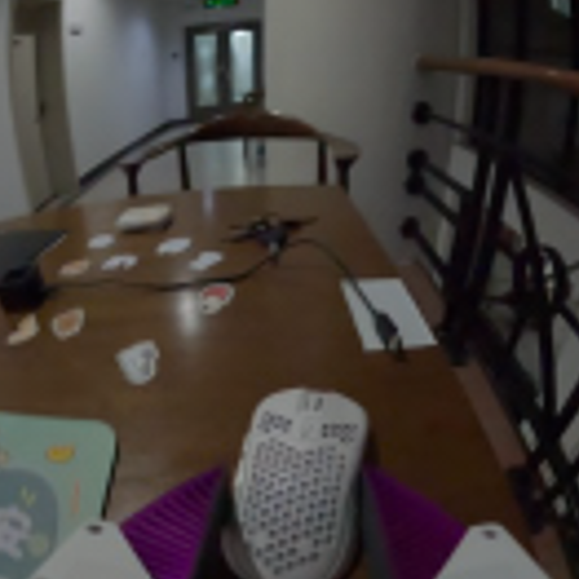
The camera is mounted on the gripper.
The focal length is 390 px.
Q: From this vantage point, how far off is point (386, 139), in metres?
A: 1.349 m
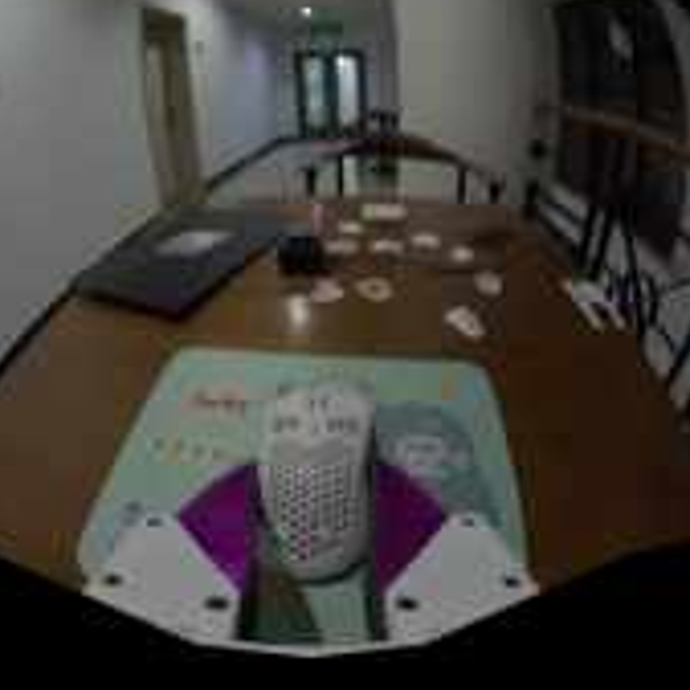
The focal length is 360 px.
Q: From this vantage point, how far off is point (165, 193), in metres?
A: 3.103 m
